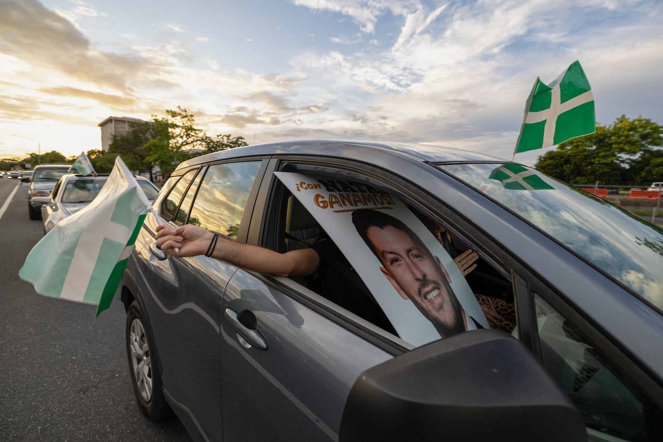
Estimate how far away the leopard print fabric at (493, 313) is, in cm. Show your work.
Edge pixels: (475, 294), (511, 332)
True span ~ 25.2 cm
Span in the image = sqrt((511 - 475)**2 + (332 - 294)**2) = 52 px
Focal length ~ 370 px
Distance = focal length * true span / span in the image = 370 * 25.2 / 52 = 179.3 cm
